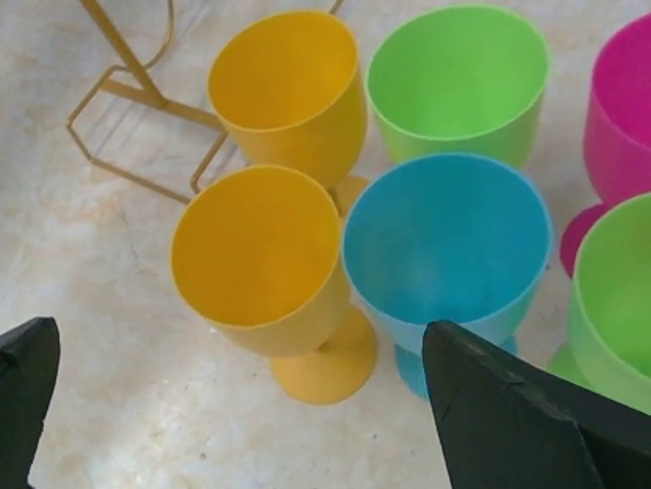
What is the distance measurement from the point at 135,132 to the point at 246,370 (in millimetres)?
260

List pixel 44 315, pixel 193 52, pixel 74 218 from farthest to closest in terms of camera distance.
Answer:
1. pixel 193 52
2. pixel 74 218
3. pixel 44 315

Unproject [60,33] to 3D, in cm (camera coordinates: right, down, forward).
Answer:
(-29.2, -23.2, 64.7)

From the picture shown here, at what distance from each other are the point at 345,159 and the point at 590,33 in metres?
0.268

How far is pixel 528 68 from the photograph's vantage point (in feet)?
1.025

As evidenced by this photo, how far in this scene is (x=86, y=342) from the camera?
1.522 feet

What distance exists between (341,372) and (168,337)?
13.6 centimetres

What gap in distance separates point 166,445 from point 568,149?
35.0 centimetres

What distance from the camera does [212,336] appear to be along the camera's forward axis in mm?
445

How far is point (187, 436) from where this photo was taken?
0.414 m

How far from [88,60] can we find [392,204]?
46.2cm

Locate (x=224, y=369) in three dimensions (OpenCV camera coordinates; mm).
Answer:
(-72, 89, 430)

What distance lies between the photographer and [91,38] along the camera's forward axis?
2.067 ft

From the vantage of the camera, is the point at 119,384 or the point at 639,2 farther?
the point at 639,2

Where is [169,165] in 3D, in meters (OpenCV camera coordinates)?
(-0.137, -0.069, 0.527)

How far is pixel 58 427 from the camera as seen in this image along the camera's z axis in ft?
1.432

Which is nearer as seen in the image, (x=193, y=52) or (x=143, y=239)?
(x=143, y=239)

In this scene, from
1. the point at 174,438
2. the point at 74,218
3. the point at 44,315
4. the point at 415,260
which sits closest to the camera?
the point at 415,260

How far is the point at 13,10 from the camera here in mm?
688

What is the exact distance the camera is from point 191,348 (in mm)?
443

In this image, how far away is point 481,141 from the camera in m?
0.281

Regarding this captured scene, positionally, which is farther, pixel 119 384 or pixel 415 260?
pixel 119 384

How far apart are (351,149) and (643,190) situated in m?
0.142
